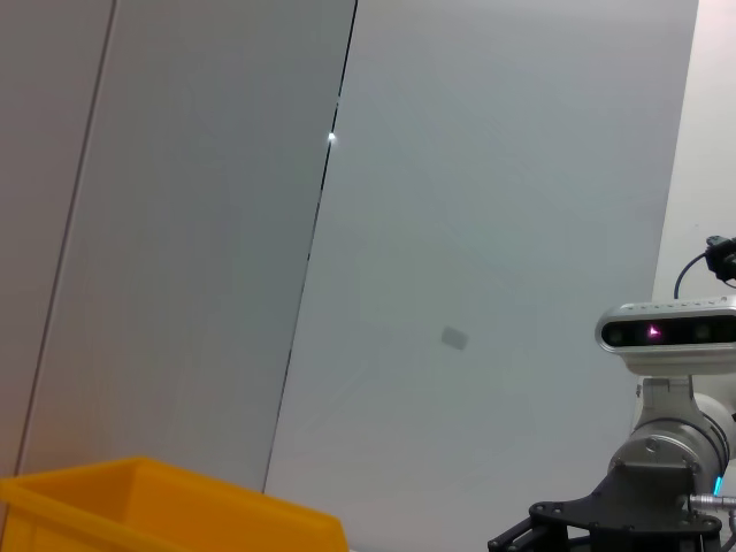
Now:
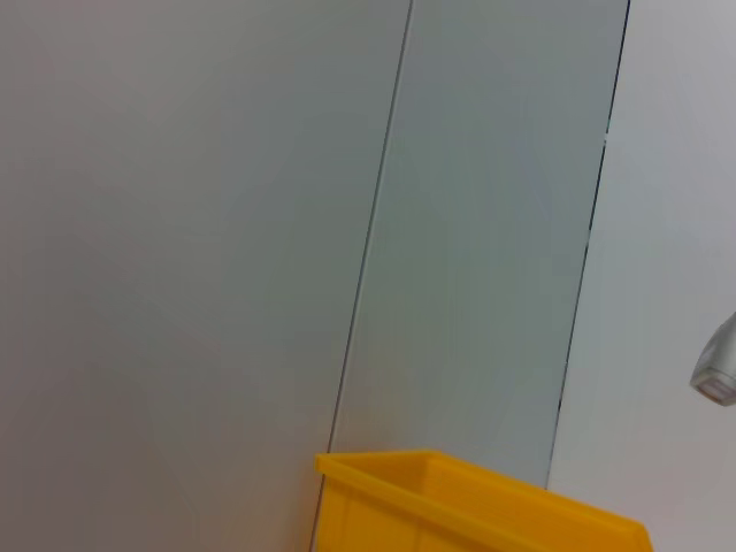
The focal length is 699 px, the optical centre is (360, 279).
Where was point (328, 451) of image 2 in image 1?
[16, 473]
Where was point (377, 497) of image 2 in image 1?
[68, 523]
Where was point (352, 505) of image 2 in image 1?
[39, 533]
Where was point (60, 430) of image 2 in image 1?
out of view
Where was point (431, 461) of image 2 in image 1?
[140, 469]
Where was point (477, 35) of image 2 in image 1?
[201, 22]
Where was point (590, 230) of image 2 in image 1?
[317, 223]
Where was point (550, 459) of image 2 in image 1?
[271, 445]
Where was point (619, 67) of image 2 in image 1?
[347, 66]
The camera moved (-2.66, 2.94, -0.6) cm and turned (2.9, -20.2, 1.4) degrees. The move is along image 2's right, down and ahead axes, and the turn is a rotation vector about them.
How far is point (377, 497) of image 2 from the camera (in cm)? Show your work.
Same point in image 1: (68, 523)
Lens distortion: small
Corrected for the turn = (68, 523) rotated by (-2.9, 20.2, -1.4) degrees = (333, 547)
Parallax in y = 547 − 497 = 50 px
Pixels from centre = 547 − 279 = 268 px
Depth = (focal length × move down − pixels from centre × move ahead) / parallax = (699 × 2.94 − 268 × (-0.6)) / 50 = (2055.06 − (-160.8)) / 50 = 2215.86 / 50 = 44.3 cm
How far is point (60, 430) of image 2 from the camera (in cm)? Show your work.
Same point in image 1: out of view, so can't triangulate
Depth ≈ 36.8 cm
